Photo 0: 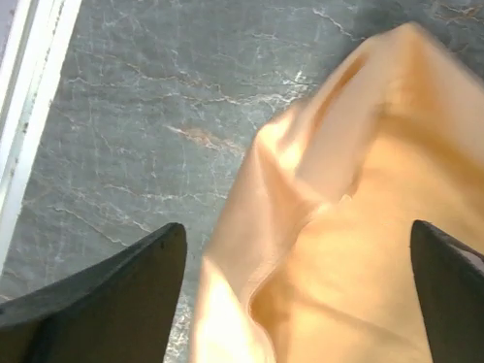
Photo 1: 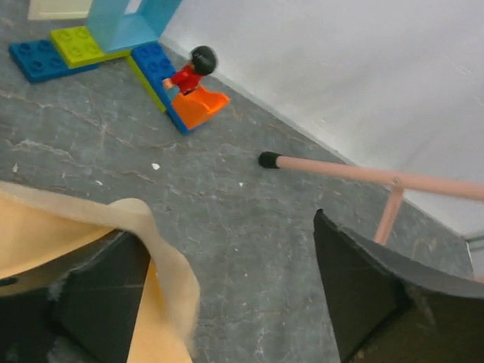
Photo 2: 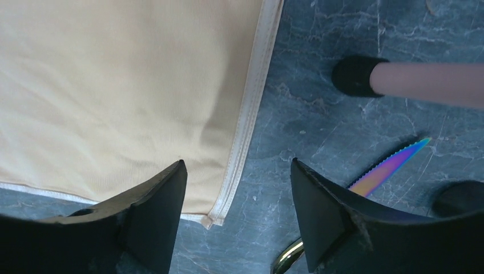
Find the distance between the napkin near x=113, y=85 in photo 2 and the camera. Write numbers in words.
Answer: One hundred forty-nine millimetres.
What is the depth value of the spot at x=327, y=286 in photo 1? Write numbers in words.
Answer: One hundred thirty millimetres.
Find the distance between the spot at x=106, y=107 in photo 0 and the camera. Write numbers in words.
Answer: Three hundred one millimetres.
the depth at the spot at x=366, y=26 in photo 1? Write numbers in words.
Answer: Three hundred sixty-one millimetres.
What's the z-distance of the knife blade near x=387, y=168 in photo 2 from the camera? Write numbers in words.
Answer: One hundred sixty-six millimetres.
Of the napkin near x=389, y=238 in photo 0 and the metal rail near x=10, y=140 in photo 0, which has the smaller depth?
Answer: The napkin.
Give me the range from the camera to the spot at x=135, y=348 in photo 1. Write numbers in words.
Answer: Two hundred thirty-nine millimetres.
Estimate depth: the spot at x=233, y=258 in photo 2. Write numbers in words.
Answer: Two hundred sixty-eight millimetres.
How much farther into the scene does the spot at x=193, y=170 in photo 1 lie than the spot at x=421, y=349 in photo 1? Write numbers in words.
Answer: Two hundred sixty-nine millimetres.
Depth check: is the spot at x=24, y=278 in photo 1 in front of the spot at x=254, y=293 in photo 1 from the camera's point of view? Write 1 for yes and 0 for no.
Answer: 1
